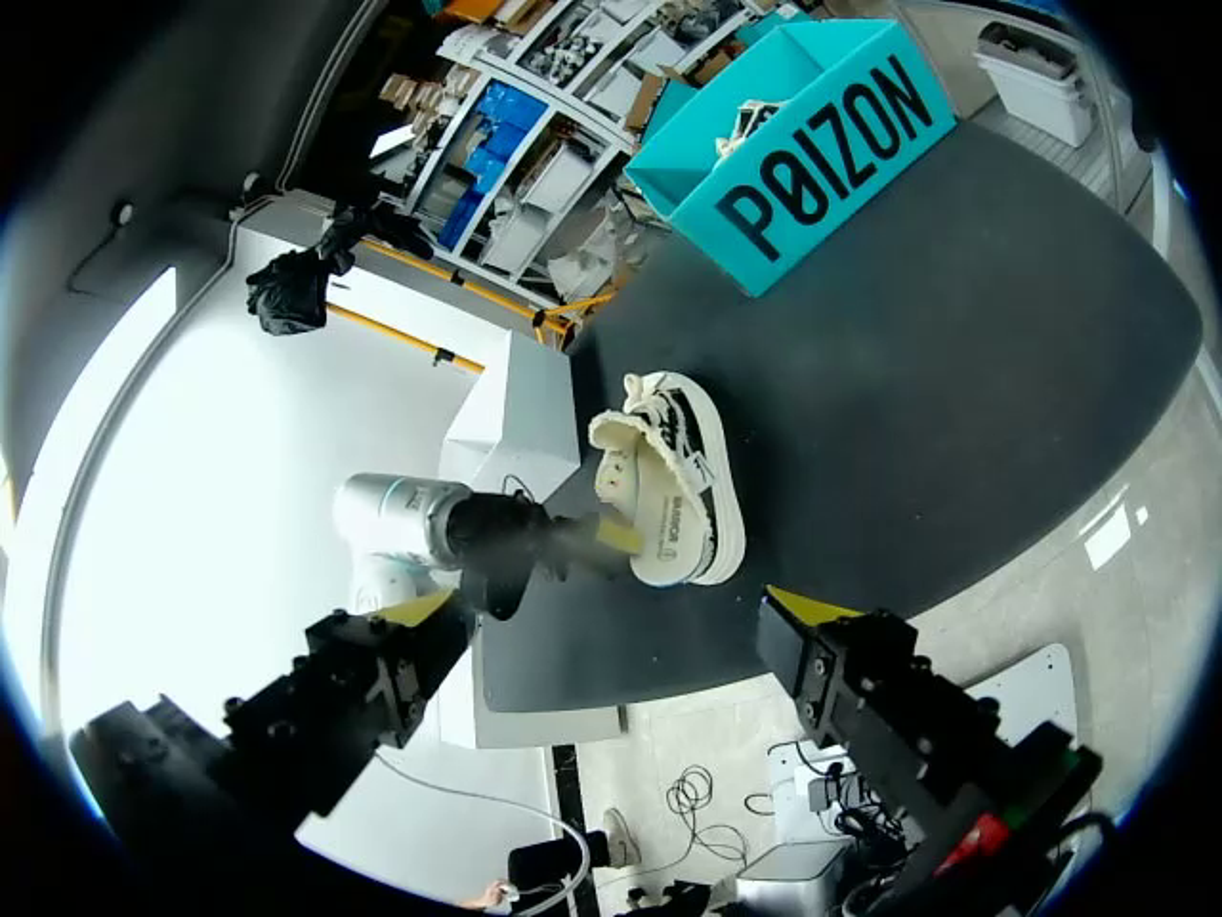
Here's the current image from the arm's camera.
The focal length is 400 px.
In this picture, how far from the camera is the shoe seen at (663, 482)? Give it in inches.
I'd estimate 14.5 in.

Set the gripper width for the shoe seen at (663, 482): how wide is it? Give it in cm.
I'd estimate 12.9 cm.

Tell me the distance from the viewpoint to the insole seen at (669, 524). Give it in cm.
About 34.4 cm from the camera.

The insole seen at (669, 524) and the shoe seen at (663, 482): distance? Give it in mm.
Close to 43 mm.

